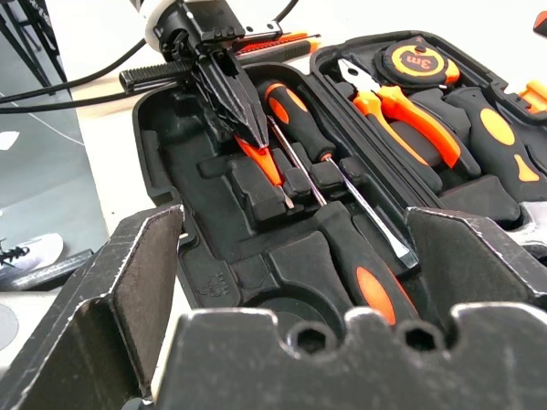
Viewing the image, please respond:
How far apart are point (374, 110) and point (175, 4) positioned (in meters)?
0.155

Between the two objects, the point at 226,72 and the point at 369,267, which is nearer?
the point at 369,267

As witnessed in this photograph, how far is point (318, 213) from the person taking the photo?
0.712 feet

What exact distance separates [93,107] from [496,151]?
31.2 centimetres

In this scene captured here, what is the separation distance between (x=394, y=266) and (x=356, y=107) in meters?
0.121

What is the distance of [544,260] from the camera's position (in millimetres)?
206

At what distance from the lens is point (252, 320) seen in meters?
0.050

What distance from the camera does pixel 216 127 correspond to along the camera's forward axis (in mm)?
262

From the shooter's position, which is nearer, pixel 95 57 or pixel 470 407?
pixel 470 407

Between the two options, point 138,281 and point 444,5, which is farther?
point 444,5

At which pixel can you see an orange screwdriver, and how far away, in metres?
[262,163], 0.242 metres

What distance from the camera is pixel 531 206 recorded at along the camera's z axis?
22.5 centimetres

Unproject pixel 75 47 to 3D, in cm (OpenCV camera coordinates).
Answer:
(-19.8, -15.8, 36.2)

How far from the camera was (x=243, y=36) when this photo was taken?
0.831 ft

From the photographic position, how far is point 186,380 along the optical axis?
4.2cm

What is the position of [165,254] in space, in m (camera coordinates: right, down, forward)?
(-0.025, 0.012, 0.086)

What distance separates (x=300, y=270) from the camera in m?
0.195

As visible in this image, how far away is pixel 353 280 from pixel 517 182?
132 mm
